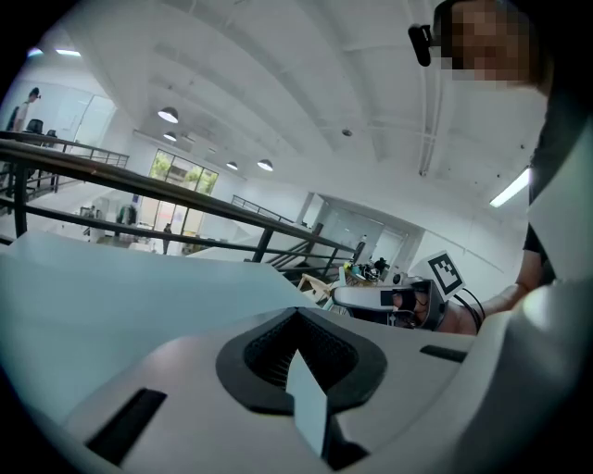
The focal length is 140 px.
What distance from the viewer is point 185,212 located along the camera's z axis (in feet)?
20.66

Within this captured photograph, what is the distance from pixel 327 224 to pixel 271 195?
2681 mm

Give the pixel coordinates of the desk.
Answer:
[111,296]

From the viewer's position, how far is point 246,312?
1.473 ft

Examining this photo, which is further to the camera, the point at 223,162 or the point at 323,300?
the point at 223,162

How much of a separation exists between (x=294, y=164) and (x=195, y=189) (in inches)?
206.76

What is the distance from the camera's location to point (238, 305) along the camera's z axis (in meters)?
0.46

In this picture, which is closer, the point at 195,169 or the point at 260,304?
the point at 260,304

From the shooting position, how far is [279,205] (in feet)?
17.84

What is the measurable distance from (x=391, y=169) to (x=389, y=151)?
0.49m

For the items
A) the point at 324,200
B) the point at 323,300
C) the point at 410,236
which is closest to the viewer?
the point at 323,300

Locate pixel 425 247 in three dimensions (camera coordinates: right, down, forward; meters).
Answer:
(2.919, 0.227, 2.486)

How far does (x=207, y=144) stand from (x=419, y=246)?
26.375 ft

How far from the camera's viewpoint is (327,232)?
18.338ft

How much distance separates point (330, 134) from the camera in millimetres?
3392

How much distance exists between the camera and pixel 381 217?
4.42 m

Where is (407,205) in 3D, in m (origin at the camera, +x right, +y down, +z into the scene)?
(2.674, -0.765, 2.813)

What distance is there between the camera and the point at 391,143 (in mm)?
2555
